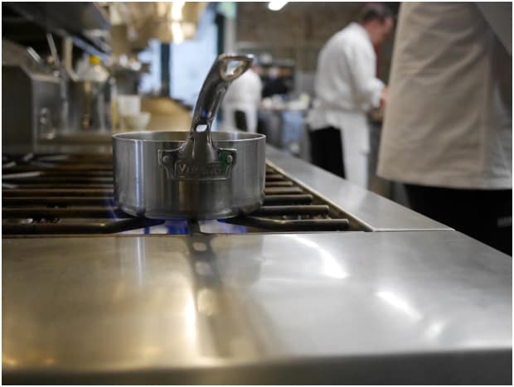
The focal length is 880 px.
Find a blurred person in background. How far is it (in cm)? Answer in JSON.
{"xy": [453, 117], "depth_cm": 302.6}
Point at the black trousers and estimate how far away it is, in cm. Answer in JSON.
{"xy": [468, 212], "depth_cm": 303.7}
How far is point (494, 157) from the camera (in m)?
2.952
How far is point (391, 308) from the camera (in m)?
1.646
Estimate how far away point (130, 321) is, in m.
1.604
